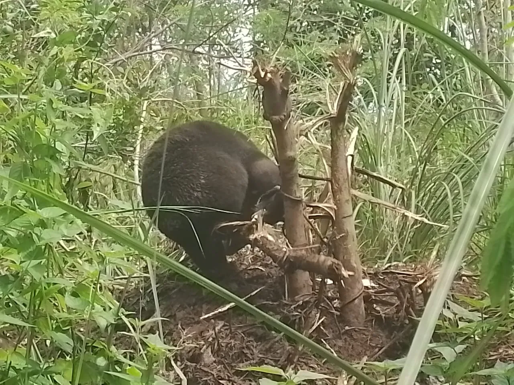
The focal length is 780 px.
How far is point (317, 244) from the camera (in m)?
2.714
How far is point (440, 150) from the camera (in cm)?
279.7
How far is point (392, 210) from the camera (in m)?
2.756
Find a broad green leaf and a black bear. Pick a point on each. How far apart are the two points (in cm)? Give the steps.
Broad green leaf: at (266, 370), depth ≈ 262.5 cm
Black bear: at (209, 185), depth ≈ 284.3 cm
Difference across the image ≈ 66.0 cm
Depth difference = 284.3 − 262.5 = 21.8 cm
Total distance = √(difference across the image² + depth difference²) = √(66.0² + 21.8²) = 69.5 cm
